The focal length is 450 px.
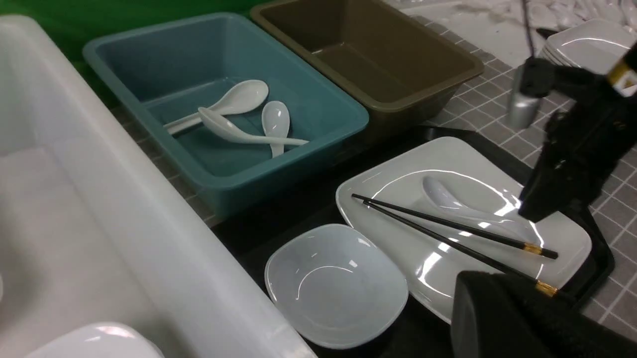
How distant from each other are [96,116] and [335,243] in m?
0.26

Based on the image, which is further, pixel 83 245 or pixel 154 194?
pixel 83 245

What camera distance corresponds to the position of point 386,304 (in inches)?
17.17

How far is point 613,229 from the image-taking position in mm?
568

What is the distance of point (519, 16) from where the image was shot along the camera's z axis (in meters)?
1.05

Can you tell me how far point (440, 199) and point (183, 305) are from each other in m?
0.34

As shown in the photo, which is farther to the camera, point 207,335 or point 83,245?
point 83,245

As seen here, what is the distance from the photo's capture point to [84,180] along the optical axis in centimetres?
45.3

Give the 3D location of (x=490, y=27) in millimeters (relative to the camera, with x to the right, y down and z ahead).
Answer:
(376, -346, 993)

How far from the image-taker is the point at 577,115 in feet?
1.26

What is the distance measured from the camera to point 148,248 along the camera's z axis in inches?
14.50

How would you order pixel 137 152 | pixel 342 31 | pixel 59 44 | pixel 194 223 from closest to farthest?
pixel 194 223 < pixel 137 152 < pixel 59 44 < pixel 342 31

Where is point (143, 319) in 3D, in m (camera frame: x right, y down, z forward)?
(-0.160, 0.123, 0.411)

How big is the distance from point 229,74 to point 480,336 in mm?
653

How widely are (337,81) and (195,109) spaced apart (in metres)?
0.20

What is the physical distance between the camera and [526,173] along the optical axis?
1.941ft

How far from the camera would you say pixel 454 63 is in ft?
2.24

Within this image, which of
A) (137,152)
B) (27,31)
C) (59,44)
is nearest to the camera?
(137,152)

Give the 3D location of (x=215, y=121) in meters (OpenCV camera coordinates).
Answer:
(-0.134, -0.082, 0.578)

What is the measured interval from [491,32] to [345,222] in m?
0.68

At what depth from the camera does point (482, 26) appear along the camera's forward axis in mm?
991

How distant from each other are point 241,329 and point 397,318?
0.21m

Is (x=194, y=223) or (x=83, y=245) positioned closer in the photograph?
(x=194, y=223)
